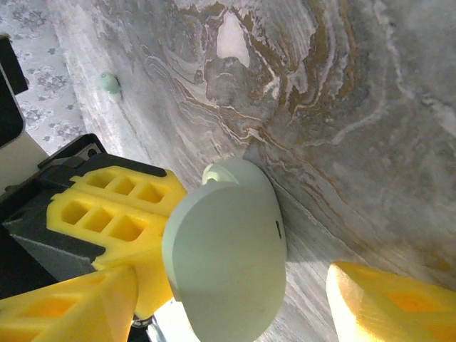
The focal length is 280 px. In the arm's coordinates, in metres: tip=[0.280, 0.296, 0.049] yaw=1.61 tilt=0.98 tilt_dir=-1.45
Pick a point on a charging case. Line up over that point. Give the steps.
Charging case: pixel (224, 246)
Going straight down, the gripper lands at: (232, 276)
Offset right in the picture ≈ 0.000 m
Offset up in the picture ≈ 0.015 m
Picture right, in the arm's axes = (cos(yaw), sin(yaw)) = (cos(1.61), sin(1.61)) = (-0.039, 0.999)
Picture up, in the arm's axes = (-sin(yaw), cos(yaw)) = (-0.999, -0.039)
Move = offset right × picture right + offset up × picture up = 0.000 × (-0.039, 0.999) + 0.015 × (-0.999, -0.039) = (-0.015, -0.001) m
Target = tip + move = (0.280, 0.296) + (-0.015, -0.001) = (0.265, 0.295) m
Length of the move = √((-0.015)² + (-0.001)²) = 0.015 m
Lined up before moving (within 0.02 m)? 0.015 < 0.02, so yes
